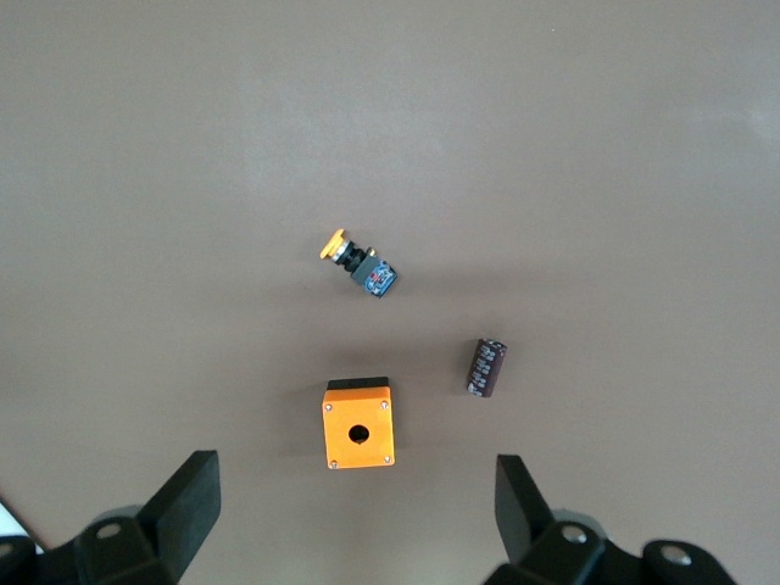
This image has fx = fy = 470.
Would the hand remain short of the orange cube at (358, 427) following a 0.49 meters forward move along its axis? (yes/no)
No.
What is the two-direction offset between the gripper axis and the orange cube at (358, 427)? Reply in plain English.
The sideways and vertical offset from the gripper's axis to the orange cube at (358, 427) is 0.023 meters left and 0.127 meters down.
